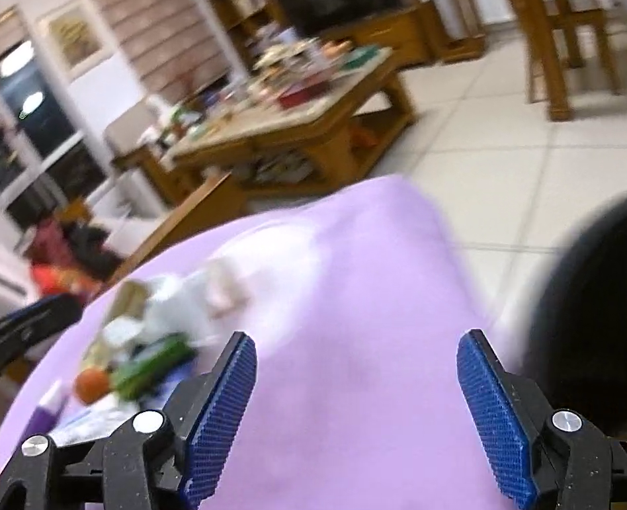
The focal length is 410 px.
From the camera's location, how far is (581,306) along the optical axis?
205mm

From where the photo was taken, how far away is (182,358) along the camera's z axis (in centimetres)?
34.2

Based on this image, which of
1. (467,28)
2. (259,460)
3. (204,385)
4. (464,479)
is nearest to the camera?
(204,385)

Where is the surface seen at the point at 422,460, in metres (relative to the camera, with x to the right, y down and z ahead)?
(0.052, 0.102, 0.178)

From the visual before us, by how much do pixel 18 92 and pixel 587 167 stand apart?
169.29 inches

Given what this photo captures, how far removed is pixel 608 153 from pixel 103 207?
3.889 m

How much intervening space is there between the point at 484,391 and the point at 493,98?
8.371 feet

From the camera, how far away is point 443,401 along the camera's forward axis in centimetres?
19.8

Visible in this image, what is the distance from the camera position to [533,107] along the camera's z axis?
1.922 meters

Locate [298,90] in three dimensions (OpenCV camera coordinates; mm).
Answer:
(-87, -836, 1967)

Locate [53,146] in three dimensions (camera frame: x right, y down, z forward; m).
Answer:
(-2.456, -0.978, 3.162)

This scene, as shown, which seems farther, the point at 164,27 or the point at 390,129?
the point at 164,27

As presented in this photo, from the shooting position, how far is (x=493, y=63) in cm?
260.4

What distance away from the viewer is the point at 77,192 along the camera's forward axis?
339.0cm

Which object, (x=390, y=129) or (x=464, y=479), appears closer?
(x=464, y=479)

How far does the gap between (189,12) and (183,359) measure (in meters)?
4.743

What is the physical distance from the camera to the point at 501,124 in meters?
1.937

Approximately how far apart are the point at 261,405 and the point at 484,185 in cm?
162.8

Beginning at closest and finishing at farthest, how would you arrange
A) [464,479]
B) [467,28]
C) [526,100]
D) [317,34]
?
[464,479] < [526,100] < [467,28] < [317,34]

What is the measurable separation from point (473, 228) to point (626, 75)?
158.7 centimetres

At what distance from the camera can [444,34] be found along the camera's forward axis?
119.65 inches

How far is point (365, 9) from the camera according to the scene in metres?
3.222

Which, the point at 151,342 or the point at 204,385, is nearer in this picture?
the point at 204,385
